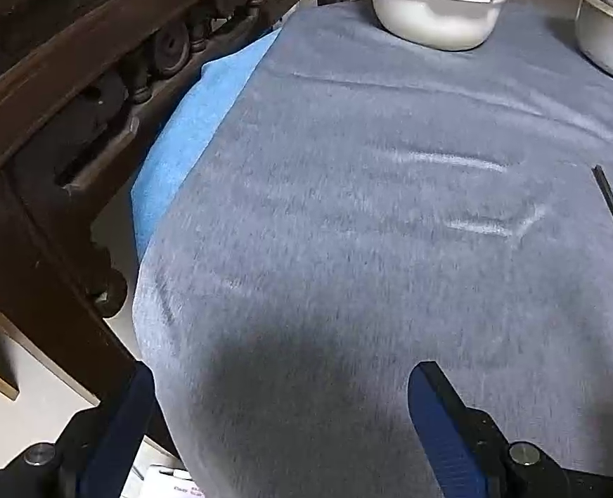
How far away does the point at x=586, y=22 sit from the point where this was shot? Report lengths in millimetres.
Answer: Approximately 437 mm.
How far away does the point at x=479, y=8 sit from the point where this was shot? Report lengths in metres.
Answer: Close to 0.393 m.
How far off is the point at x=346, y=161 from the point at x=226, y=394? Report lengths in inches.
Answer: Just about 7.7 in.
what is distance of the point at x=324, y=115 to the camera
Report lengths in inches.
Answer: That's 14.3 in.
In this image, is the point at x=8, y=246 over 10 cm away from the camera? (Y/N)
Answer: Y
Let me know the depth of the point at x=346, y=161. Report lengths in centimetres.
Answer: It's roughly 32.4 cm from the lens.
